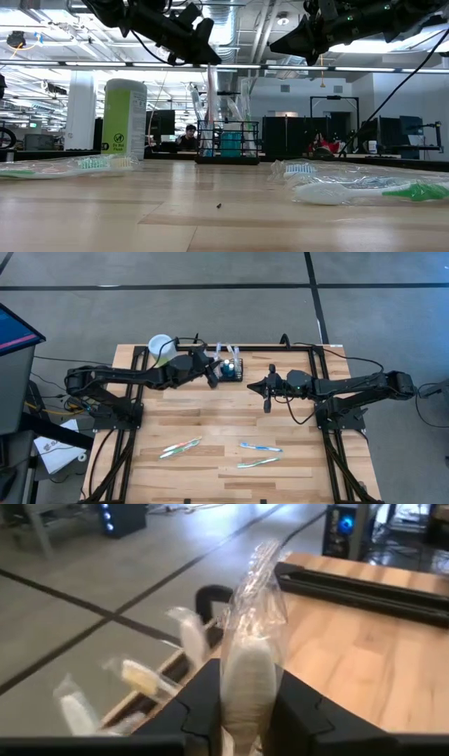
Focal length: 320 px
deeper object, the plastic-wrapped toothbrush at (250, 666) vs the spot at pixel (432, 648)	the spot at pixel (432, 648)
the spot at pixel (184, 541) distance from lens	311.9 cm
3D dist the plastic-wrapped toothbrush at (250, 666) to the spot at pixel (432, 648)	49.0 cm
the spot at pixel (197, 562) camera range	270.6 cm
